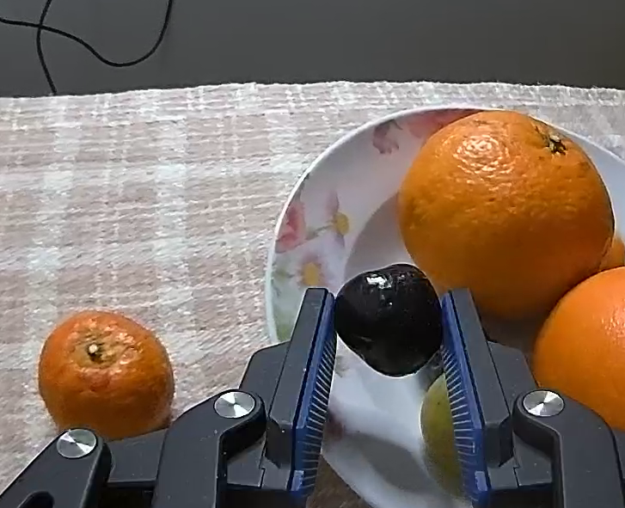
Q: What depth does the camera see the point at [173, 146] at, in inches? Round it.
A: Roughly 9 in.
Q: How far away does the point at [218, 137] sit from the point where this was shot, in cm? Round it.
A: The point at [218, 137] sits about 23 cm away.
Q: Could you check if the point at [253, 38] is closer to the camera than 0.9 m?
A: yes
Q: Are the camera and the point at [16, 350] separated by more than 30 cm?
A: no
